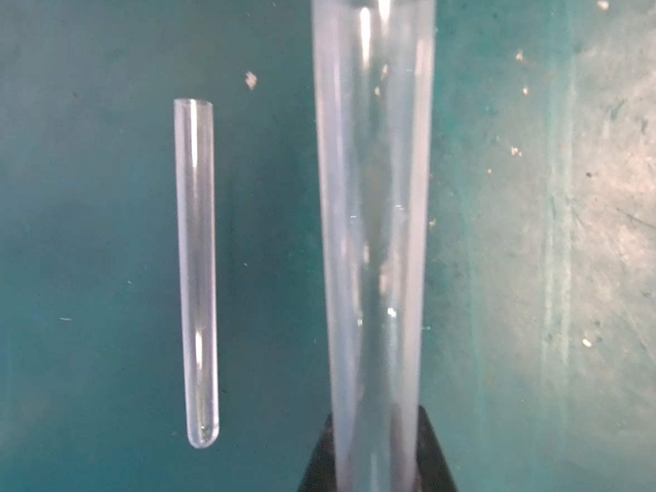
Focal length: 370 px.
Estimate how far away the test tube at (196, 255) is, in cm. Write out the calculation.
Physical span ≈ 15.7 cm
Edges: (193, 99), (200, 448)
Apparent span = √((200 − 193)² + (448 − 99)²) = 349 px
Distance from the camera = focal length × physical span ÷ apparent span = 370 × 15.7 ÷ 349 = 16.6 cm
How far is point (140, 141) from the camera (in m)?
0.178
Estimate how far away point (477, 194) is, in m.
0.147
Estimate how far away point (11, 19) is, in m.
0.188
